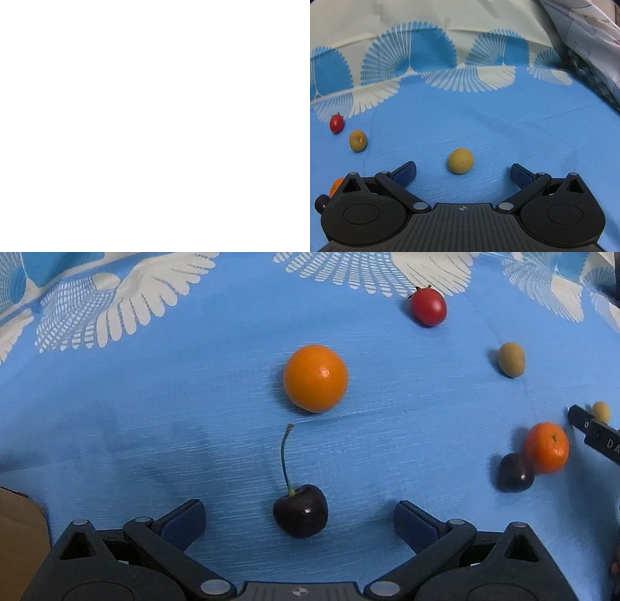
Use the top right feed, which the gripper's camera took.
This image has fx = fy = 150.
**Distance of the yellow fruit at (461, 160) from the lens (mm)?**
136 mm.

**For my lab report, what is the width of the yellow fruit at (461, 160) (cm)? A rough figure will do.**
3 cm.

